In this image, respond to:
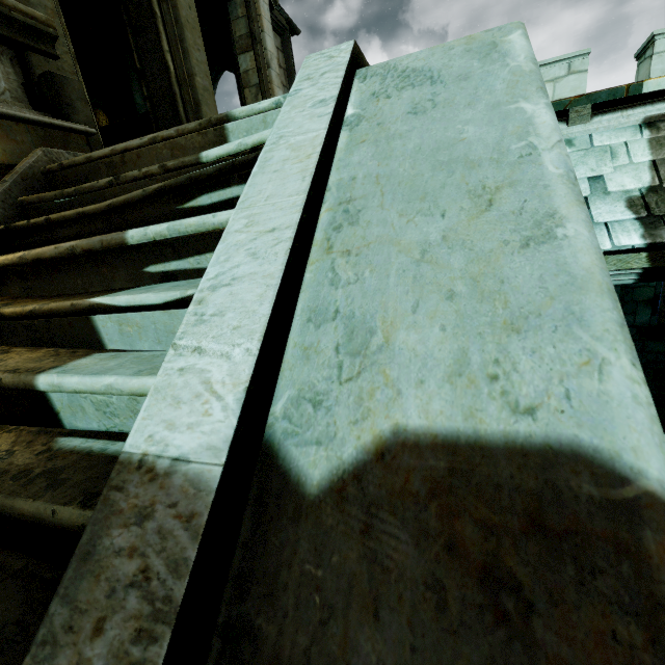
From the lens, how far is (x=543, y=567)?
0.56 m

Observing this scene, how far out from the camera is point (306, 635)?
609 millimetres

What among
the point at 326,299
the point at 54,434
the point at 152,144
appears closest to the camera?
the point at 326,299

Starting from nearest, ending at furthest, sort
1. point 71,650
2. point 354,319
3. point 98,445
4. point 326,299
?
point 71,650 < point 354,319 < point 326,299 < point 98,445

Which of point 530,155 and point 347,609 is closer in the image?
point 347,609

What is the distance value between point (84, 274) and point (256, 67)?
8131 millimetres

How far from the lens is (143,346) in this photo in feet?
4.42

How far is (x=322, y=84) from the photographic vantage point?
64.4 inches

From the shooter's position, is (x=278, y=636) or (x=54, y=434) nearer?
(x=278, y=636)

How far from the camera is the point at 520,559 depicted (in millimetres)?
573

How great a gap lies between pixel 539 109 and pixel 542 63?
7.40 meters

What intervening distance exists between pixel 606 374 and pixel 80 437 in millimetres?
1589

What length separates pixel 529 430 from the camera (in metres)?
0.67

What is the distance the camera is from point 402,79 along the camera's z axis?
1.62 metres

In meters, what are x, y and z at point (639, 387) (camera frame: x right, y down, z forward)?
(0.61, 0.11, 0.66)

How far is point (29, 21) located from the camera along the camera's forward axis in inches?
110

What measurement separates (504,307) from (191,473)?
0.82 m

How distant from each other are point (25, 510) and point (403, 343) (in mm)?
1121

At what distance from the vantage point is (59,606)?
2.11 feet

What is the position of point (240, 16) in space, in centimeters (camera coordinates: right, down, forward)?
(-201, -691, 726)

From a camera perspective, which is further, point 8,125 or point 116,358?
point 8,125

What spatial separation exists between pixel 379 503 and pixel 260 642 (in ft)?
1.09

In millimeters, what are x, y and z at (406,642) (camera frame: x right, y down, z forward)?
(126, 525, 562)
